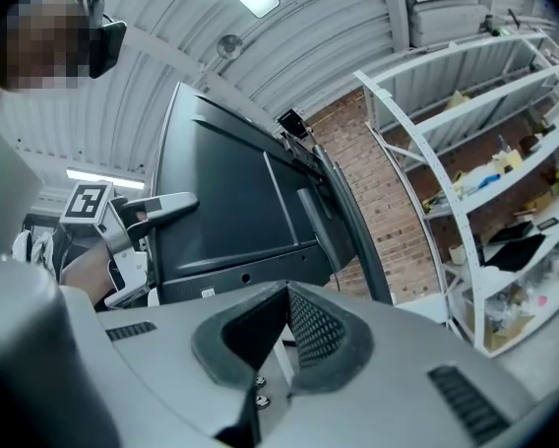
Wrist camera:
- So how far is the surface at [233, 89] from the surface at [341, 110]? No need to be exact.
- 1.2 m
- What's the z-distance of the surface at [320, 134] from the camera? No need to be exact.
- 1.4 m
- Compare the surface at [170, 197] with the surface at [341, 110]: which one is closer to the camera?
- the surface at [170, 197]
- Please determine whether the surface at [233, 89] is closer to the camera than the surface at [424, 214]. Write 1 for yes and 0 for no.
- 0
- From this vantage point, how far off is the surface at [363, 153]? No need to be exact.
- 1.2 m
- The surface at [361, 205] is how far from the camera? No need to be exact.
- 1.2 m
